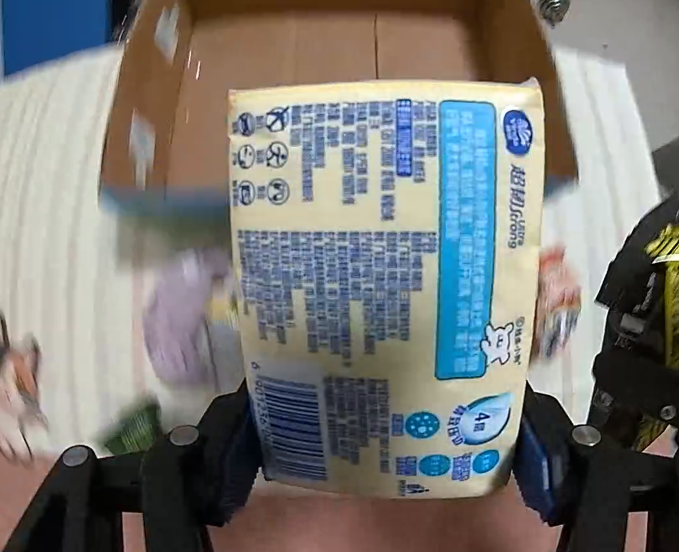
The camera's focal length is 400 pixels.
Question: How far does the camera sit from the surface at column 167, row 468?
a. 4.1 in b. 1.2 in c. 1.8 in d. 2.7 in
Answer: d

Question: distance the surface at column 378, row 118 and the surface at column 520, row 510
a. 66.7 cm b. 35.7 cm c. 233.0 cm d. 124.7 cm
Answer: b

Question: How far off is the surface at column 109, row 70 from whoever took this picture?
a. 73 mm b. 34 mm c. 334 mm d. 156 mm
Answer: c

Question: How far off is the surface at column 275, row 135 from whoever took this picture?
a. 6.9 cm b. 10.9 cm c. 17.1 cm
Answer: a

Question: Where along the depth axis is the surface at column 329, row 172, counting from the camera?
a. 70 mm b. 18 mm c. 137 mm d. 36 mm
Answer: a

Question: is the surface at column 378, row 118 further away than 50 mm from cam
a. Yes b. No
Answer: a

